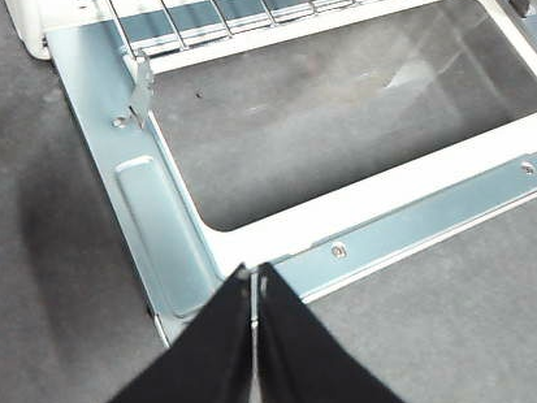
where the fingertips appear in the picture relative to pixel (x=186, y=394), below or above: Above.
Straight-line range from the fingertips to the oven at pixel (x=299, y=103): 9 inches.
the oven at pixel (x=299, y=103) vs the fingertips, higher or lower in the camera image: Higher.
